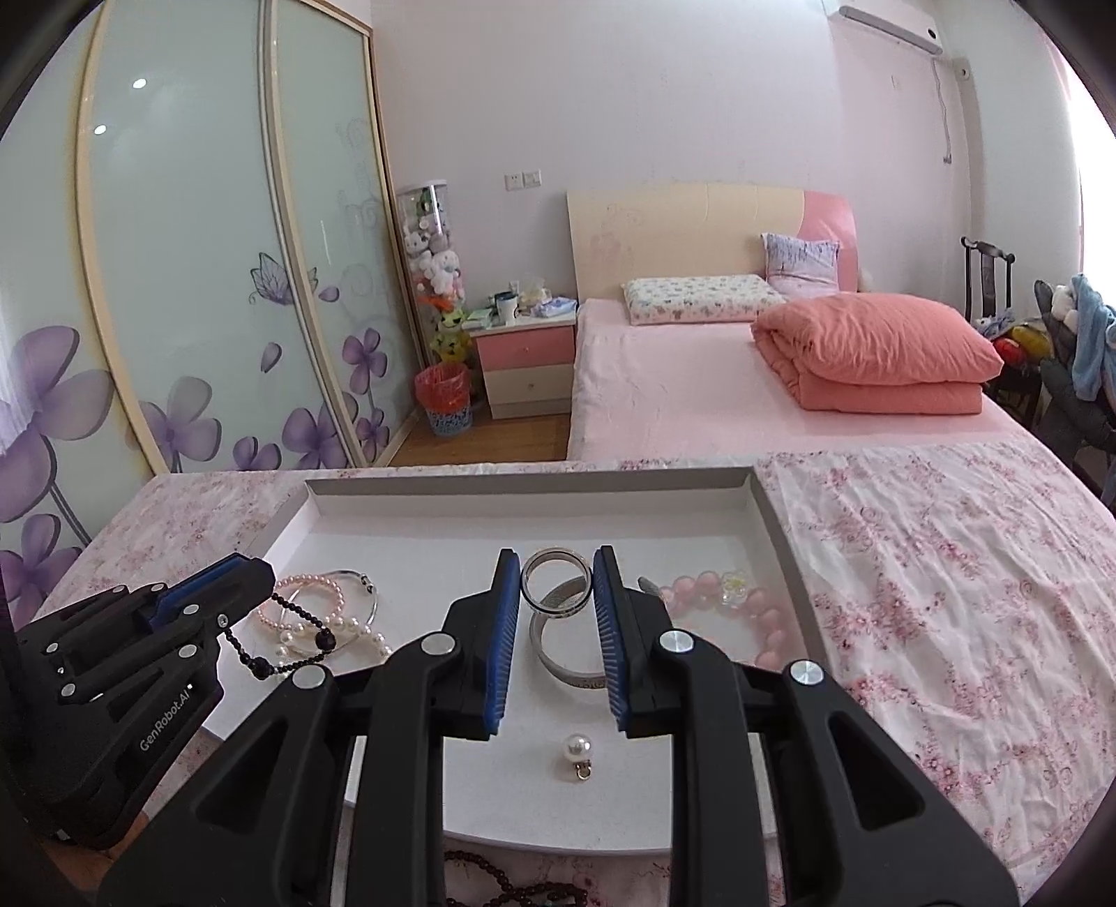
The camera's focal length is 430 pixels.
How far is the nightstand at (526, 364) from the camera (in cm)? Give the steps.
Real size ≈ 46.2 cm
Edges: (522, 316), (531, 415)
Size in the image = sqrt((531 - 522)^2 + (415 - 316)^2) = 99 px
Distance = focal length * real size / size in the image = 430 * 46.2 / 99 = 200.7 cm
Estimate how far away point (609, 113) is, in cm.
155.3
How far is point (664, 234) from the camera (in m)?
1.786
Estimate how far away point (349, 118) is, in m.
1.344
